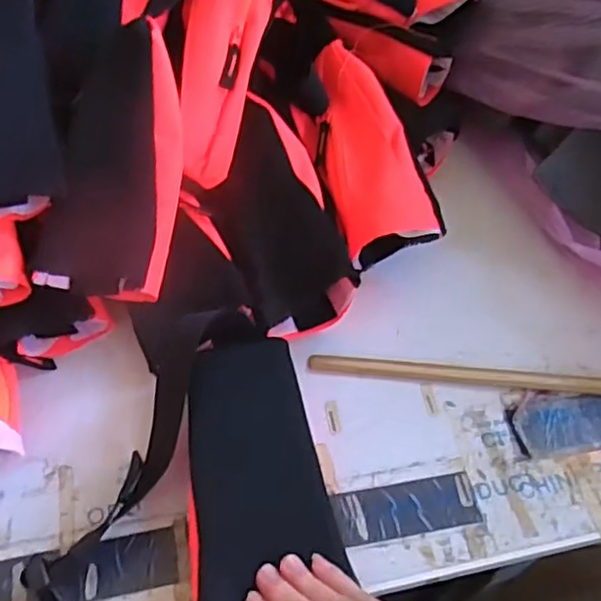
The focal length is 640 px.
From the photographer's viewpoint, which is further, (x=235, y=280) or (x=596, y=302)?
(x=596, y=302)

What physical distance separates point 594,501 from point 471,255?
24.4 cm

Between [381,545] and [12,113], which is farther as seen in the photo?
[12,113]

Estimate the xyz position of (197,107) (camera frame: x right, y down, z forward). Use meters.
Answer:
(-0.086, -0.162, 0.537)

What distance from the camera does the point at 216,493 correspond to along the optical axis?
0.441 m

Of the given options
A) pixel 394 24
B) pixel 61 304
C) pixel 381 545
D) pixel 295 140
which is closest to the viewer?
pixel 381 545

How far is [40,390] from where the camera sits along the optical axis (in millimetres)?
516

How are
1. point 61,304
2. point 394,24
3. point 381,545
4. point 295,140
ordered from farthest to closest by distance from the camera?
point 394,24 > point 295,140 > point 61,304 > point 381,545

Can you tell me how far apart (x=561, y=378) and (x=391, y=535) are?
19.9cm

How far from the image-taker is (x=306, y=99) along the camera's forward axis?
0.628 metres

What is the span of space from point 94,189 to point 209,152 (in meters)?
0.102

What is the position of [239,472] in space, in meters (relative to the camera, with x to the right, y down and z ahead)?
(-0.043, 0.122, 0.452)

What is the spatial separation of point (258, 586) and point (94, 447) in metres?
0.167

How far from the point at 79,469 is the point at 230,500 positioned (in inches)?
4.93

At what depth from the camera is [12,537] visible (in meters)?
0.453

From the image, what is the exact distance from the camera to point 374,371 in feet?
1.781

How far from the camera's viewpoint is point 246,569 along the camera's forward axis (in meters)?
0.418

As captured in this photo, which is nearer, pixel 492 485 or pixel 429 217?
pixel 492 485

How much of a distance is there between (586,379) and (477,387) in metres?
0.092

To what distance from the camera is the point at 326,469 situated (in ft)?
1.607

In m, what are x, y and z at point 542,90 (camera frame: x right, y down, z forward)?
(0.234, -0.203, 0.618)

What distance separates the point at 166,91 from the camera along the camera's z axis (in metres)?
0.519

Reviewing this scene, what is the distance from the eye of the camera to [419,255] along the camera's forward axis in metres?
0.606
